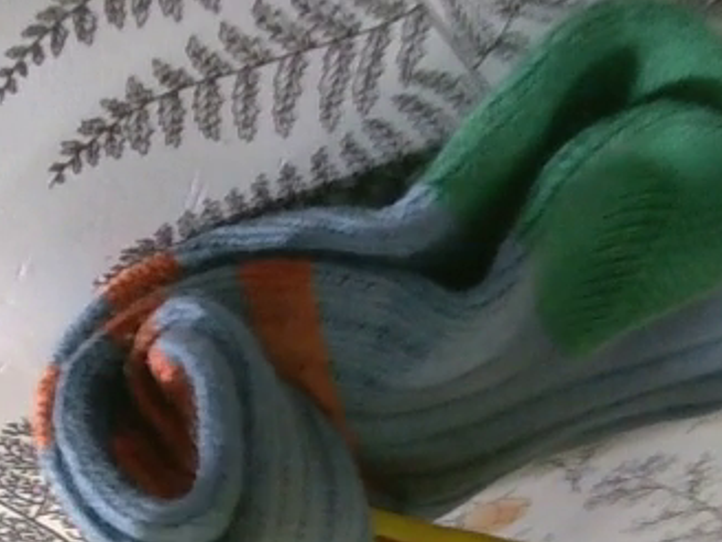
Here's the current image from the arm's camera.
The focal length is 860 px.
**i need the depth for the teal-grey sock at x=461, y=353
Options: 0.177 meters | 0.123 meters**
0.123 meters

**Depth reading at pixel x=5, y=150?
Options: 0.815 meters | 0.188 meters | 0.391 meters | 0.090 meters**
0.090 meters

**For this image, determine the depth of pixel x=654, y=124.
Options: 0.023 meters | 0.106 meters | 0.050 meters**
0.106 meters

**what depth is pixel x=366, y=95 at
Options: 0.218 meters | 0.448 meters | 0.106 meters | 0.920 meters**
0.106 meters

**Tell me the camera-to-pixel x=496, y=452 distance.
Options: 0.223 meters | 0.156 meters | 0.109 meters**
0.156 meters

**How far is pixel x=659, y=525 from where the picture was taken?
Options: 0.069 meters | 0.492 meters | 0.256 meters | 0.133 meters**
0.256 meters

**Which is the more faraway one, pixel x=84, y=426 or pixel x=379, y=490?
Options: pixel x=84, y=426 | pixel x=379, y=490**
pixel x=379, y=490

